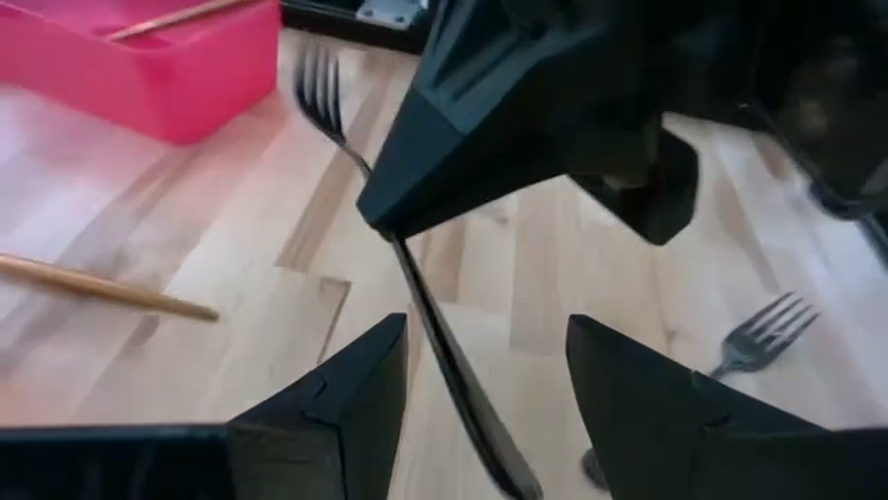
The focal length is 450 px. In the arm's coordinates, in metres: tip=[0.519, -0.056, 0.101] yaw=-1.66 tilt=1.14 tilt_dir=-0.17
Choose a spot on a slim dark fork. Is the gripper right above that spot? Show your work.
Slim dark fork: at (766, 334)
Spot straight below the gripper: (429, 480)
Error right in the image ~ 0.191 m
Error up in the image ~ 0.084 m
Image right, in the arm's axes = (cos(yaw), sin(yaw)) = (cos(-1.66), sin(-1.66)) = (-0.089, -0.996)
Image up, in the arm's axes = (-sin(yaw), cos(yaw)) = (0.996, -0.089)
Move = error right * image right + error up * image up = 0.191 * (-0.089, -0.996) + 0.084 * (0.996, -0.089) = (0.067, -0.198) m
New position = tip + move = (0.519, -0.056) + (0.067, -0.198) = (0.586, -0.254) m
Length of the move = sqrt(0.067**2 + (-0.198)**2) = 0.209 m
Lined up (within 0.02 m)? 0.209 >= 0.02, so no
